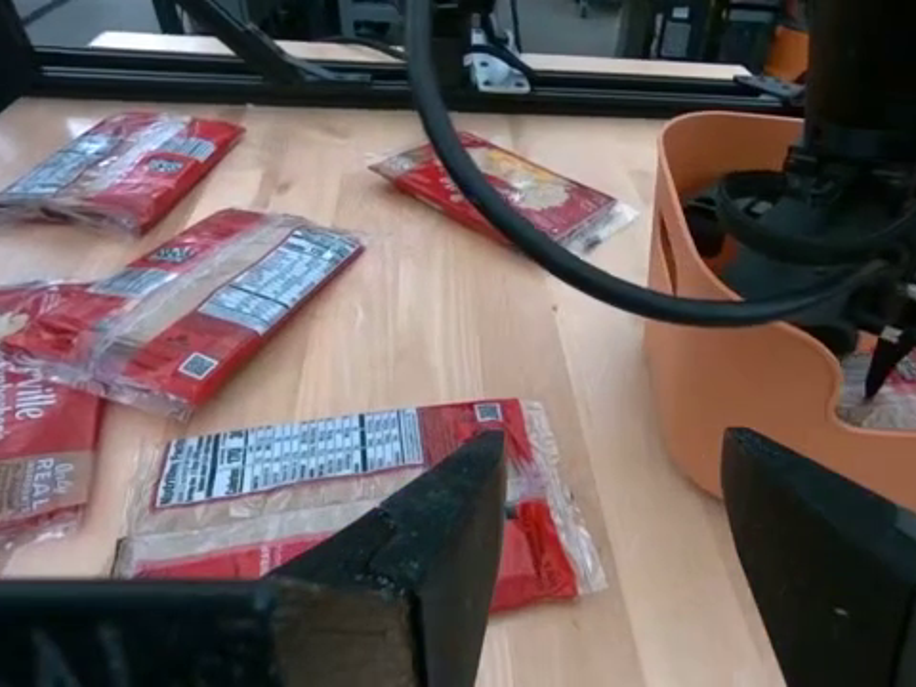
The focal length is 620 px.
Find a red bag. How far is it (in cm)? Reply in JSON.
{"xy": [149, 336], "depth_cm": 29.8}
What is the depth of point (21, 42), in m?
0.503
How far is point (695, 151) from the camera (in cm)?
33.3
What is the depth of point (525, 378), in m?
0.332
